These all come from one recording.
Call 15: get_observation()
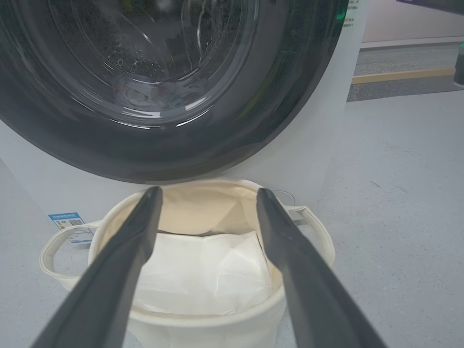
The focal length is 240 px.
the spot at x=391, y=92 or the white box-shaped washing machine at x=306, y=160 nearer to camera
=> the white box-shaped washing machine at x=306, y=160
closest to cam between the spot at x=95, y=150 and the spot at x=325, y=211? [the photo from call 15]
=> the spot at x=95, y=150
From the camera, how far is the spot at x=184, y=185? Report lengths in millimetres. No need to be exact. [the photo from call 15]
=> approximately 454 millimetres
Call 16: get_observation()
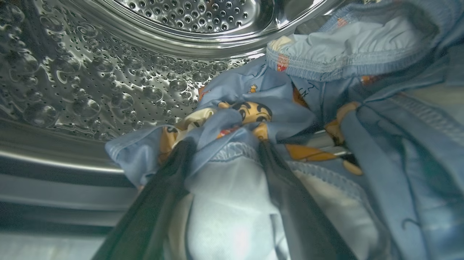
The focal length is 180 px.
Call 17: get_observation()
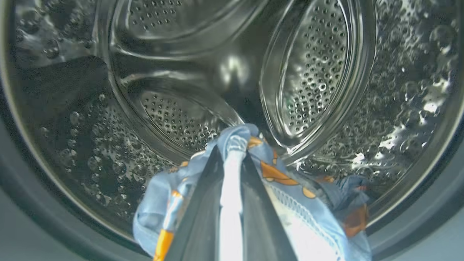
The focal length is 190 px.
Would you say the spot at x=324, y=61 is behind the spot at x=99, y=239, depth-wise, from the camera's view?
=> yes
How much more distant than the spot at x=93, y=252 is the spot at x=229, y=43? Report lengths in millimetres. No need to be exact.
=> approximately 169 millimetres
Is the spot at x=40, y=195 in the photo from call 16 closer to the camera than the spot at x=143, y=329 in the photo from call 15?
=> yes
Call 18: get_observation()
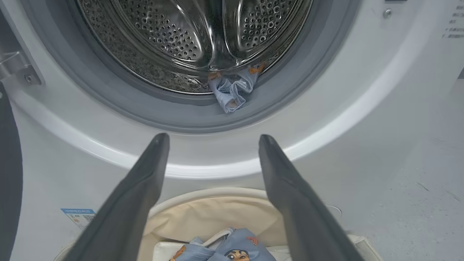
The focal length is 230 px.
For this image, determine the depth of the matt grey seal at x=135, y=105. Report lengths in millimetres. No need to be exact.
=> approximately 299 millimetres
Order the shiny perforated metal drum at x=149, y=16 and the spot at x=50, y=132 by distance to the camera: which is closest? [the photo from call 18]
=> the spot at x=50, y=132
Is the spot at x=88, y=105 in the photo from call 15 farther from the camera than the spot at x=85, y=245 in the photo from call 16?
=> yes
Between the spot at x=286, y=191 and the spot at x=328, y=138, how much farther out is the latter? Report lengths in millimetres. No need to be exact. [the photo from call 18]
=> approximately 239 millimetres
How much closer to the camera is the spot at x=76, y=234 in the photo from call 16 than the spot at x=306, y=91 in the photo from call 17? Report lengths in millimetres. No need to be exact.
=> 272 millimetres
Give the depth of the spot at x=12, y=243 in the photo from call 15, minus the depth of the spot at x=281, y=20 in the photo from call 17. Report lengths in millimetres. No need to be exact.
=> 312 millimetres
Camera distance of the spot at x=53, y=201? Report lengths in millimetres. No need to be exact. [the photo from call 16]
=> approximately 95 millimetres
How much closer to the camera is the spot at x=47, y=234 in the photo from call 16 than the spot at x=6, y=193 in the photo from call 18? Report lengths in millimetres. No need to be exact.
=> 147 millimetres
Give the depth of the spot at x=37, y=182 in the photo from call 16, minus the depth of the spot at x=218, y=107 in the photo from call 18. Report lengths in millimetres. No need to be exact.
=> -230 millimetres
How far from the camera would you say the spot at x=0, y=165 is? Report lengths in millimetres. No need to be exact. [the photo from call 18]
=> approximately 226 millimetres
